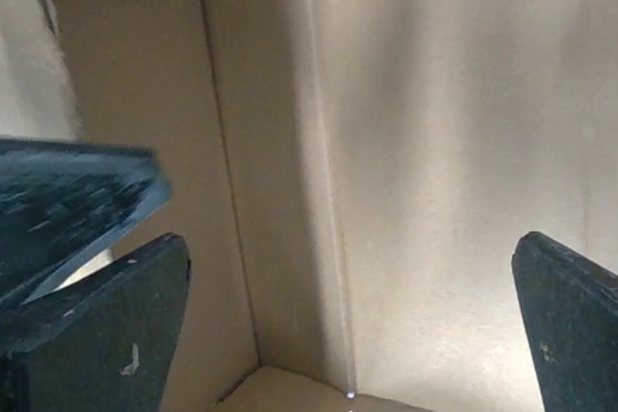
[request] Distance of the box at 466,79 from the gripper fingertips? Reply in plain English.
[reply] Roughly 7.4 centimetres.
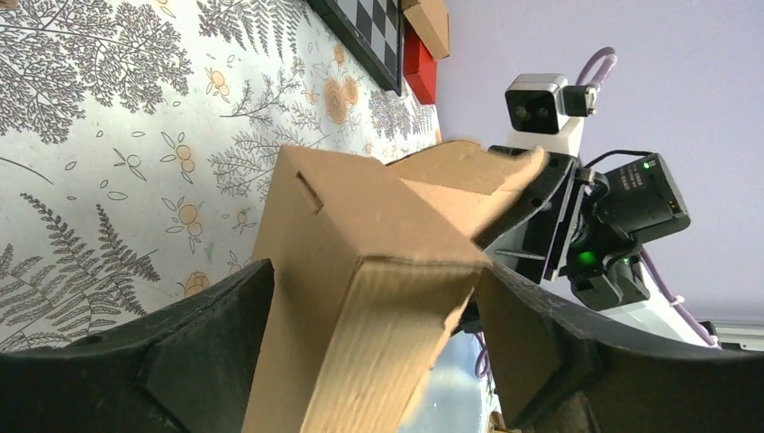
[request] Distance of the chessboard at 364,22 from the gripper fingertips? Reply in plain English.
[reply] Roughly 35.7 centimetres.
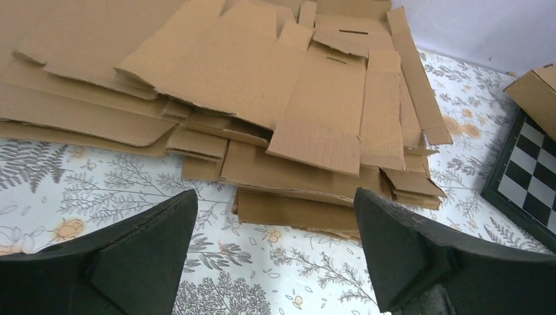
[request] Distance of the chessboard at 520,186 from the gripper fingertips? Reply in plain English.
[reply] Roughly 40.3 centimetres.
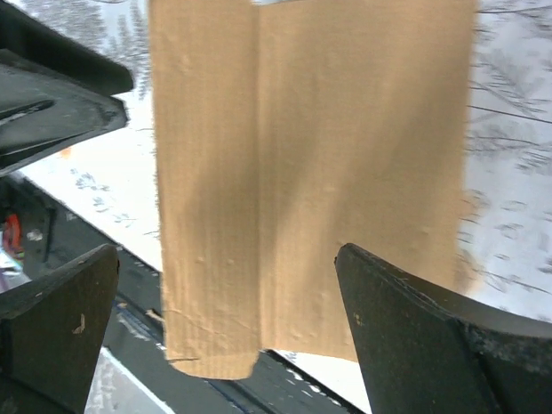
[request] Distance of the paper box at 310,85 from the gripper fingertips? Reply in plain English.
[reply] Roughly 8.6 centimetres.
